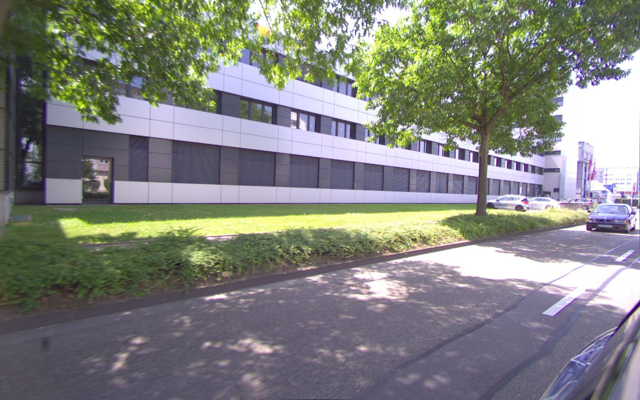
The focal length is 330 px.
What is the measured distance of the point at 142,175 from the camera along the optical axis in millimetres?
17024

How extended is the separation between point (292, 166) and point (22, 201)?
47.4ft

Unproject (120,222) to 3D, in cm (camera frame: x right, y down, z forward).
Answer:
(-619, 80, 1048)

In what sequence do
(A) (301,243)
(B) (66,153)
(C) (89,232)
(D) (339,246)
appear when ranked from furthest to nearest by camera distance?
(B) (66,153) > (C) (89,232) > (D) (339,246) > (A) (301,243)

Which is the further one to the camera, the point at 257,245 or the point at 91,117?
the point at 91,117

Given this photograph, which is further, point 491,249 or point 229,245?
point 491,249

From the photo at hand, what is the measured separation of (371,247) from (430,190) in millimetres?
29974

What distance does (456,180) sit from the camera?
129 feet

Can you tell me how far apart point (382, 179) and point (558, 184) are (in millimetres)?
52032

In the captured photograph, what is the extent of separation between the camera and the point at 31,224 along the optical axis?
9614 mm

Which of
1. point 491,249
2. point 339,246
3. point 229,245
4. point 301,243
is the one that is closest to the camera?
point 229,245

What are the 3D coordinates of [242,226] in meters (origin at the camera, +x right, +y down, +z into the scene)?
(-2.44, 0.97, 11.10)

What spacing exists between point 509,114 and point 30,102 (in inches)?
932

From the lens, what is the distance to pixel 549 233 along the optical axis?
46.0 feet

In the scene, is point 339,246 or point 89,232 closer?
point 339,246

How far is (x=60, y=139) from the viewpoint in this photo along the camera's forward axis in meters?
14.7

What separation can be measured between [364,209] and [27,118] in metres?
17.4

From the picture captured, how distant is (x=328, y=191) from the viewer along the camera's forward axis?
25222 millimetres

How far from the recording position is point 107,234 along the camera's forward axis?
851cm

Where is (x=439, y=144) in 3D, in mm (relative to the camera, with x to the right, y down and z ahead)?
(13715, -5515, 36807)

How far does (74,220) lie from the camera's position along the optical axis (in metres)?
10.5

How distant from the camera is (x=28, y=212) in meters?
11.9

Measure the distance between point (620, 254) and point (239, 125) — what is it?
18031 mm
